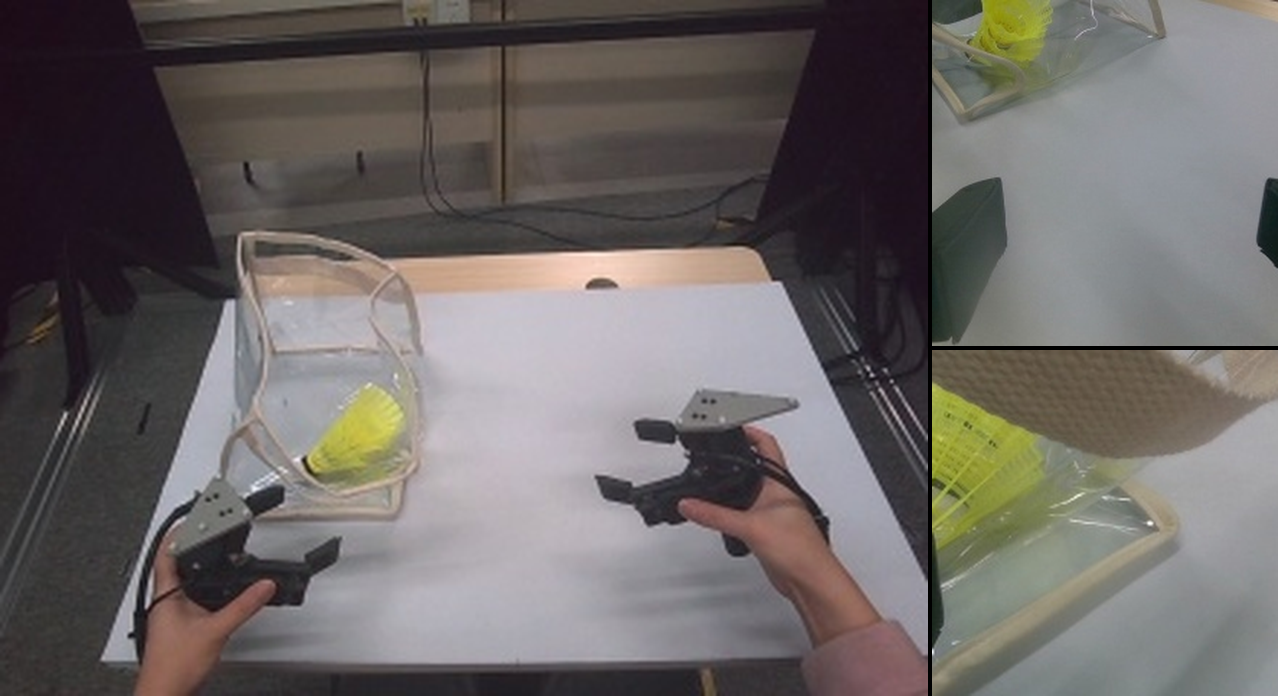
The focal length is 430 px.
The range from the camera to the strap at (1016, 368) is 6.3 cm.
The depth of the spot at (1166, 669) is 15.6 cm.
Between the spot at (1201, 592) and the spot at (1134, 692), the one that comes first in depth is the spot at (1134, 692).
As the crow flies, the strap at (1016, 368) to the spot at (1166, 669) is 12.5 cm.
